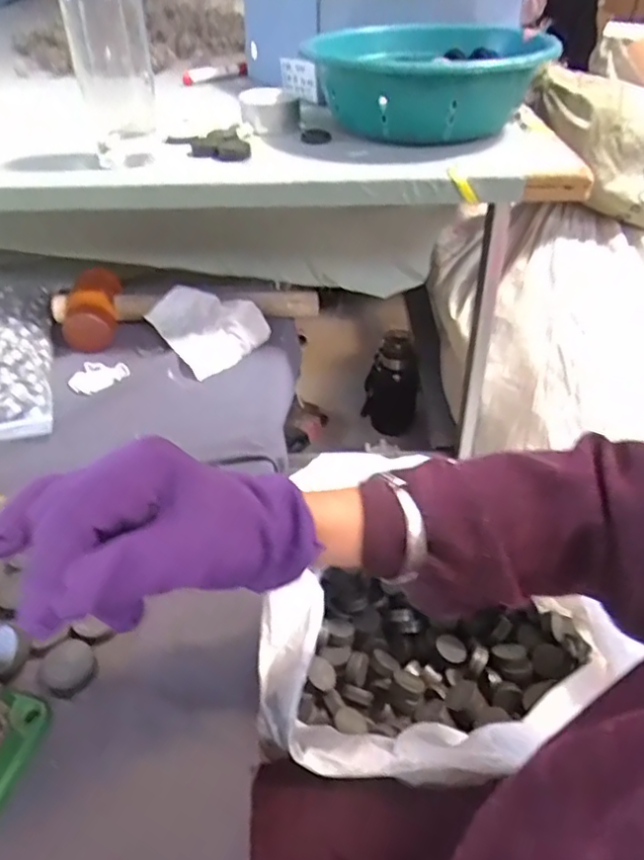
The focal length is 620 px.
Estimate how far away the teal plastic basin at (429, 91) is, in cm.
67.5
